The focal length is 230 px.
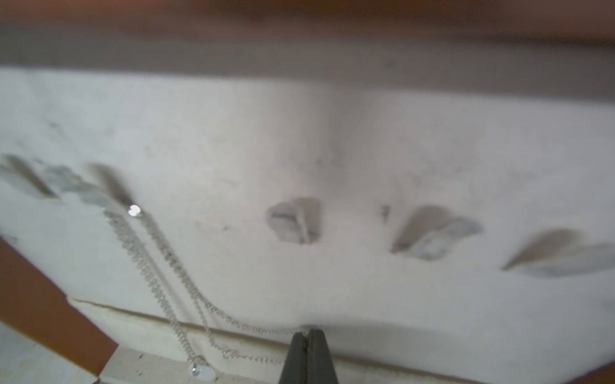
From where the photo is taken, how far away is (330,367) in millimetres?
71

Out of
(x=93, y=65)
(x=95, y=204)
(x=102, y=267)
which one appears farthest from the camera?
(x=102, y=267)

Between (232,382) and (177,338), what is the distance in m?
0.04

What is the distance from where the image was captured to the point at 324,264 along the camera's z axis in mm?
64

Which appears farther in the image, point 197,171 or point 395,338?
point 395,338

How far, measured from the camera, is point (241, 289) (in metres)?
0.08

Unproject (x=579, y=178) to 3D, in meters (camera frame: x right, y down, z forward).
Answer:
(0.051, -0.002, 0.044)

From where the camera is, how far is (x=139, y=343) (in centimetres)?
12.9

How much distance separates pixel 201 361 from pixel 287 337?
0.06 meters

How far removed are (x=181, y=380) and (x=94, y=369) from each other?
0.06 m

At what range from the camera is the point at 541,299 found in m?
0.06

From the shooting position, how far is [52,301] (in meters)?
0.11

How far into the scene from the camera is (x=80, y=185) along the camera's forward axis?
61 mm

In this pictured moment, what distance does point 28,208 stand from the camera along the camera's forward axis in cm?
7.2

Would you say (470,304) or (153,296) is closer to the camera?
(470,304)

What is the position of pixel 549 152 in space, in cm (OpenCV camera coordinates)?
(4.4, -0.7, 4.3)

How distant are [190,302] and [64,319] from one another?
0.08 meters
